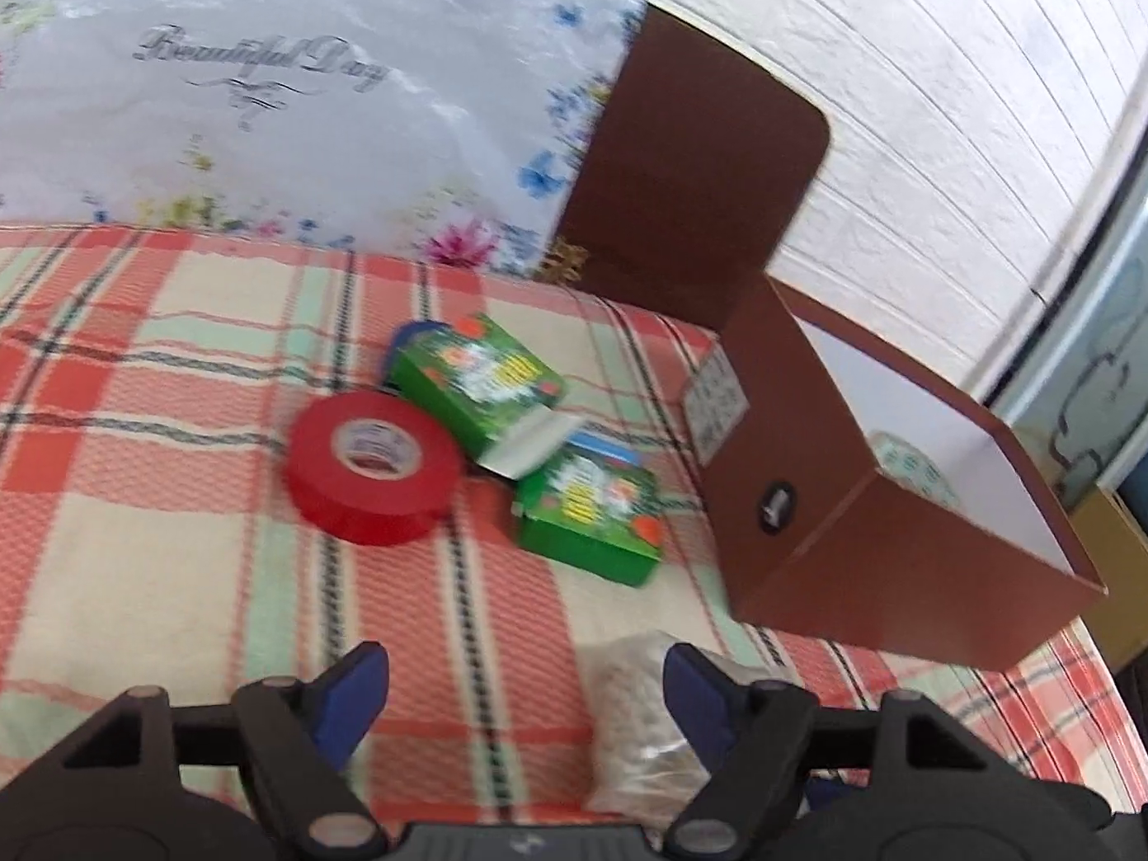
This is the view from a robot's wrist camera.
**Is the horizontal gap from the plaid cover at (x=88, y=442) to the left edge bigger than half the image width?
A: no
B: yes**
A

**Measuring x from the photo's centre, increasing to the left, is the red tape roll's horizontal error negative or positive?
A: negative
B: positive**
B

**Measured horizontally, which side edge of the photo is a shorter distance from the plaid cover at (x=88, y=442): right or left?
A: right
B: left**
B

